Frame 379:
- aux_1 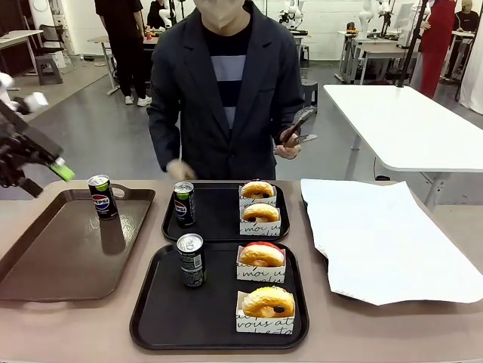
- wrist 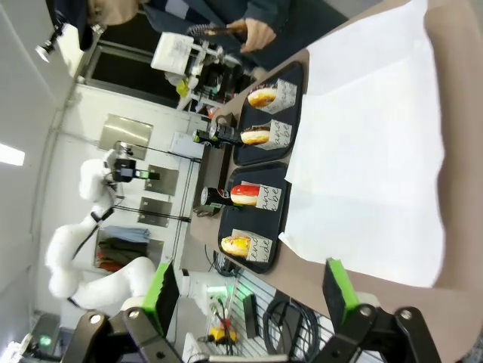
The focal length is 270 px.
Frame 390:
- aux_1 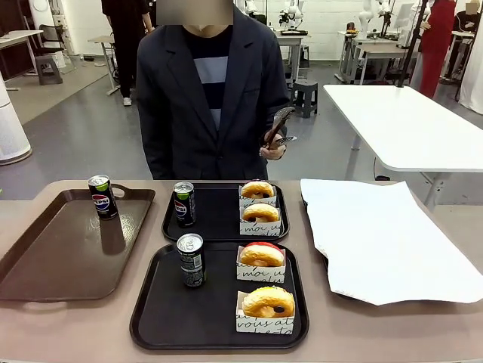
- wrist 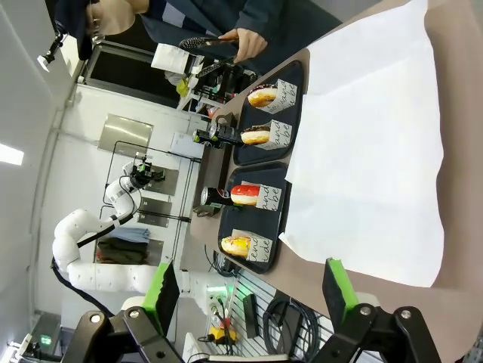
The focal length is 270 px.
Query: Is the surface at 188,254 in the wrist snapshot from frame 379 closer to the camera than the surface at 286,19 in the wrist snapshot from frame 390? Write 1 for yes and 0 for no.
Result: 0
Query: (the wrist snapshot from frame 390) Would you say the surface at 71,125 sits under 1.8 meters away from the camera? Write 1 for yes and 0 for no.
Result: 0
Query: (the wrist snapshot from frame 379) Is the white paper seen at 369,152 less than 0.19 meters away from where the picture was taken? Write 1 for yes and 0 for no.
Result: 0
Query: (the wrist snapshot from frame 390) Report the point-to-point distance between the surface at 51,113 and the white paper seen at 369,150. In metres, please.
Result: 4.22
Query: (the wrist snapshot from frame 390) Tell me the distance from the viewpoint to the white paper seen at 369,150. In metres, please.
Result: 0.38
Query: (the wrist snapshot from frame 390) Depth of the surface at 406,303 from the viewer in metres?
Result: 0.28
